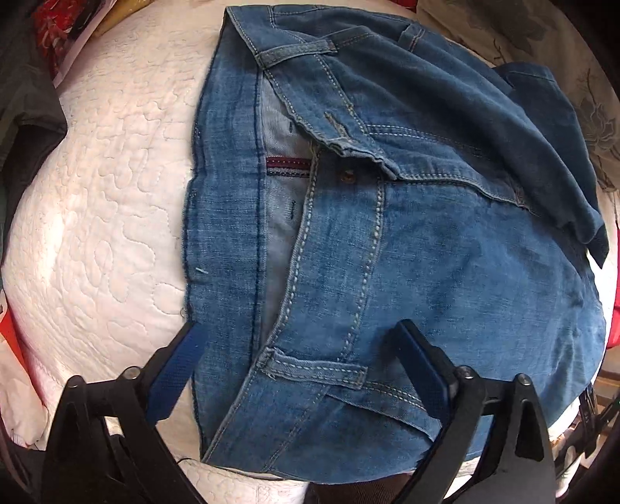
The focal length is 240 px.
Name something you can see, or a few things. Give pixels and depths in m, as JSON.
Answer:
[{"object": "white quilted mattress", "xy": [101, 217], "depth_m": 0.117}]

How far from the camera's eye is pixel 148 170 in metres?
0.121

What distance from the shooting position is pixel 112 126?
0.123m

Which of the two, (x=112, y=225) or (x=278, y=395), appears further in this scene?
(x=112, y=225)

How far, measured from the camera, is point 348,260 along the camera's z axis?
10.3cm

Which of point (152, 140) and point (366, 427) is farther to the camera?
point (152, 140)

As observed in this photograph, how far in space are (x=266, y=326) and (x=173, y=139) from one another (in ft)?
0.408

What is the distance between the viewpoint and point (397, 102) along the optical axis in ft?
0.367

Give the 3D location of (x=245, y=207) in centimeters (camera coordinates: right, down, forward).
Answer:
(-2.5, -2.2, 10.7)

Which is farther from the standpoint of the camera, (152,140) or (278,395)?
(152,140)

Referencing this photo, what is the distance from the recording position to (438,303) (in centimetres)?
10.4

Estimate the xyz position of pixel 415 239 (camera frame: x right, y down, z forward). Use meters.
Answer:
(0.058, -0.007, 0.108)

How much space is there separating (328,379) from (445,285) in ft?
0.245

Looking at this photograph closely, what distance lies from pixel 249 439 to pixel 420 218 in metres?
0.144

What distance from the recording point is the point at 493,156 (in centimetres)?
10.7

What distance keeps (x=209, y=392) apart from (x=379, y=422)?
8.8cm

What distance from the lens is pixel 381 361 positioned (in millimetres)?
100

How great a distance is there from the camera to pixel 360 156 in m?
0.101
